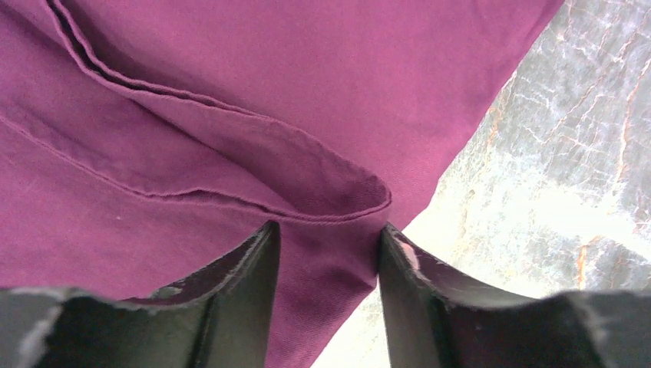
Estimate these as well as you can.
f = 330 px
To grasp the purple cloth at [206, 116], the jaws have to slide left.
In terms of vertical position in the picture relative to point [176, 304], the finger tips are further up.
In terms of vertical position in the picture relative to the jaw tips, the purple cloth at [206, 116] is further up.
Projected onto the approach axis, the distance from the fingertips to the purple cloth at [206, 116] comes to 39 mm.
